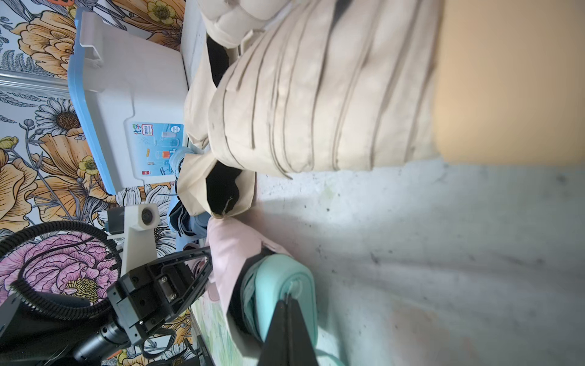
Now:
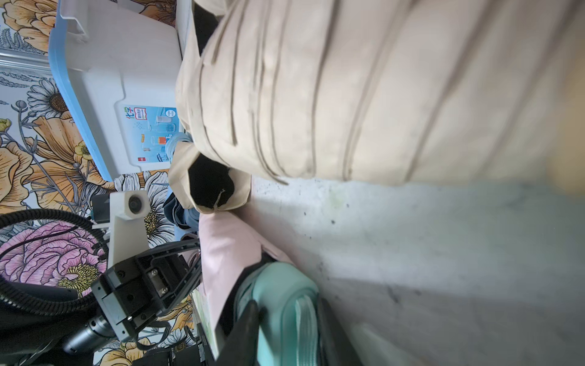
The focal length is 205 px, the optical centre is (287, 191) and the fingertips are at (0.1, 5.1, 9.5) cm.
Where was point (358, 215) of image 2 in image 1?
[346, 201]
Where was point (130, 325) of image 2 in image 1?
[142, 329]
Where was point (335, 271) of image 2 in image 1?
[330, 249]
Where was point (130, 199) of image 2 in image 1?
[143, 211]
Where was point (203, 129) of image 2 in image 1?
[224, 139]
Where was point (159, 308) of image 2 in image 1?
[168, 313]
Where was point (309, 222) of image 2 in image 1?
[309, 213]
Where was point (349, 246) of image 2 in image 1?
[341, 227]
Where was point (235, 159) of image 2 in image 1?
[251, 161]
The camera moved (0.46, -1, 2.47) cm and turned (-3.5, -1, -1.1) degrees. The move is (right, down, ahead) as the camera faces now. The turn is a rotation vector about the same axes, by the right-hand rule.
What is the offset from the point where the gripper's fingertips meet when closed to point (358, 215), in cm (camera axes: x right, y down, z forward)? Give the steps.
Same point in image 1: (346, 201)
Lens distortion: small
With the camera's turn undone = (346, 201) rotated by (3.5, 1, 1.1) degrees = (350, 190)
Disparity in y = 190 − 215 = -25 px
Pixels from centre = 190 − 191 = -1 px
Depth = (focal length × move down − pixels from centre × move ahead) / disparity = (205 × (-1) − (-1) × 2.47) / (-25) = (-205 − (-2.47)) / (-25) = -202.53 / (-25) = 8.1 cm
Right of the camera = (x − centre x) × depth / focal length = (358 − 287) × 8.1 / 205 = 2.8 cm
Down from the camera = (y − centre y) × depth / focal length = (215 − 191) × 8.1 / 205 = 0.9 cm
Offset = (right, down, depth) − fingertips = (2.8, 0.9, 8.1) − (0.1, 5.1, 9.5) = (2.7, -4.2, -1.4) cm
Is that point where the fingertips would close? no
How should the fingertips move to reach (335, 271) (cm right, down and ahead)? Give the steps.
Same point in image 1: (330, 249)
Lens distortion: small
With the camera's turn undone = (330, 249) rotated by (3.5, 1, 1.1) degrees = (332, 237)
Disparity in y = 237 − 271 = -34 px
Pixels from centre = 237 − 191 = 46 px
Depth = (focal length × move down − pixels from centre × move ahead) / disparity = (205 × (-1) − 46 × 2.47) / (-34) = (-205 − 113.62) / (-34) = -318.62 / (-34) = 9.4 cm
Right of the camera ≈ 2.2 cm
Down from the camera ≈ 3.4 cm
Offset = (right, down, depth) − fingertips = (2.2, 3.4, 9.4) − (0.1, 5.1, 9.5) = (2.1, -1.7, -0.1) cm
Is that point where the fingertips would close? maybe
